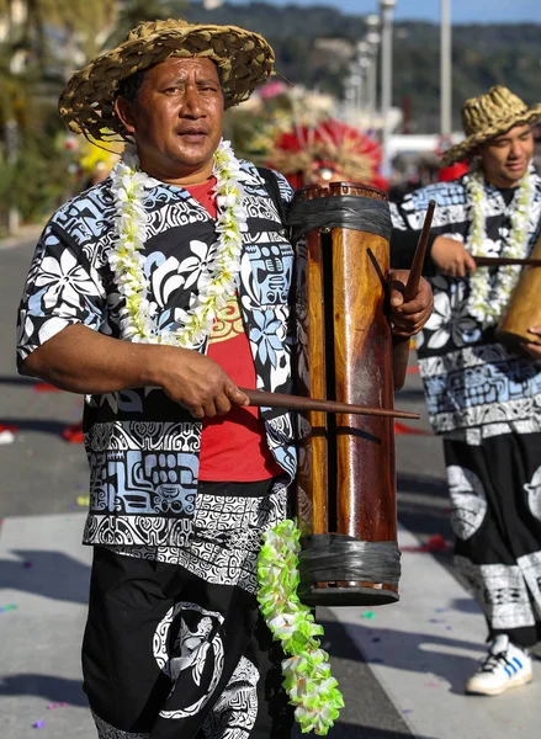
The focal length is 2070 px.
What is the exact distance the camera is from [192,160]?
499 cm

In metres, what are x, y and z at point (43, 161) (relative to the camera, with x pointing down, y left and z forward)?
(-7.14, 7.80, 71.24)

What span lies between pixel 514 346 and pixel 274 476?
252cm

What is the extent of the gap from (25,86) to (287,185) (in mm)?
65499

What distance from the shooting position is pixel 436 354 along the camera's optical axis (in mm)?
7753

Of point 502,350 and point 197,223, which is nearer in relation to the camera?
point 197,223

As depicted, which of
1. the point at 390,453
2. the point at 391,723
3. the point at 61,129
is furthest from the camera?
the point at 61,129

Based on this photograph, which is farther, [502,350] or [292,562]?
[502,350]

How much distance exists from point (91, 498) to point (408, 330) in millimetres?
866

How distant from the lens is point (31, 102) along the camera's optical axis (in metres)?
70.6

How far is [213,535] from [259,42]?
49.0 inches

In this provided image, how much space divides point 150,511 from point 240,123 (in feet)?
104

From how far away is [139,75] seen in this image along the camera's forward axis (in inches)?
199

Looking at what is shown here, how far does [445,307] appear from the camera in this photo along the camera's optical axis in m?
7.70

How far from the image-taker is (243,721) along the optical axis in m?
4.99

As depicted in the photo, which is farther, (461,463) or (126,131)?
(461,463)

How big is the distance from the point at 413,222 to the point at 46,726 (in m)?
2.25

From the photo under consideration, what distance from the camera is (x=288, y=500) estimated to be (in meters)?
5.07

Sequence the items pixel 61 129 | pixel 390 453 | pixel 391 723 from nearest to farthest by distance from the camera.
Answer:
pixel 390 453 → pixel 391 723 → pixel 61 129

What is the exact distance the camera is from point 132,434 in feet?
16.0

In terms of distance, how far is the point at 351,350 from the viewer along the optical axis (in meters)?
4.71

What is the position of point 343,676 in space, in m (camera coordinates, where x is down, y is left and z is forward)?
(1.19, -0.28, 8.03)

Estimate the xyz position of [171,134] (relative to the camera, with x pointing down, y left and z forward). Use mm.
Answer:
(-564, 237, 4974)
